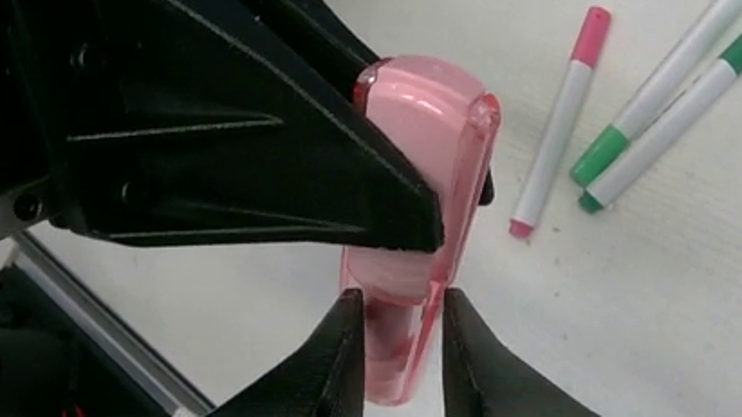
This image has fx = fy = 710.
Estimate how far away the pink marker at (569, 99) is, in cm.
35.5
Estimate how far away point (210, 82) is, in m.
0.13
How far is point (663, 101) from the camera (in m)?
0.34
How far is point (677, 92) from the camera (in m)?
0.34
